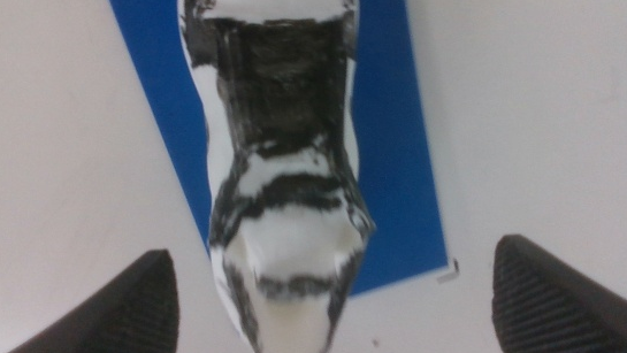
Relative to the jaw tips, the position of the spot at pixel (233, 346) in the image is lower.
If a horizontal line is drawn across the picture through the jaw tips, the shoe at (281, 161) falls above it.
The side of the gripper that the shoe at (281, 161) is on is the left.
